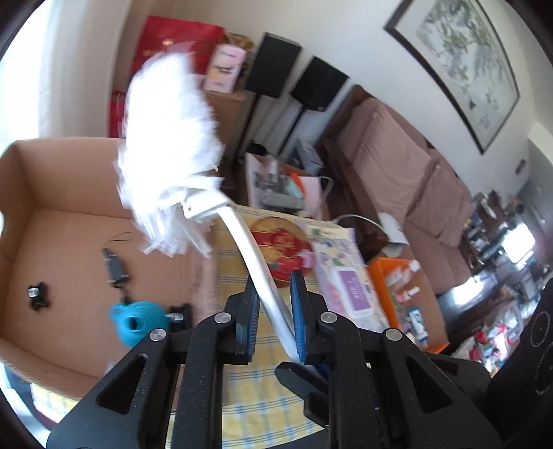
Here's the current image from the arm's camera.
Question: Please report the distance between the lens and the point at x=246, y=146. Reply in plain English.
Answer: Around 100.9 centimetres.

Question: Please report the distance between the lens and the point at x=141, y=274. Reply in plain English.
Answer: Around 24.0 centimetres.

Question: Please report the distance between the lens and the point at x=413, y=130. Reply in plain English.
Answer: Around 97.1 centimetres.

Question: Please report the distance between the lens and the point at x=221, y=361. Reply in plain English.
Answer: Around 6.2 centimetres.

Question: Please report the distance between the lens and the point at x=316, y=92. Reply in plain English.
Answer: Around 73.7 centimetres.

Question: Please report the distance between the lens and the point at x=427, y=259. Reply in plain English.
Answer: Around 108.3 centimetres.

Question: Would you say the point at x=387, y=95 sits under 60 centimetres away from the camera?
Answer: No.

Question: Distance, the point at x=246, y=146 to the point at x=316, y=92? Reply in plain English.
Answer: I'd say 43.8 centimetres.

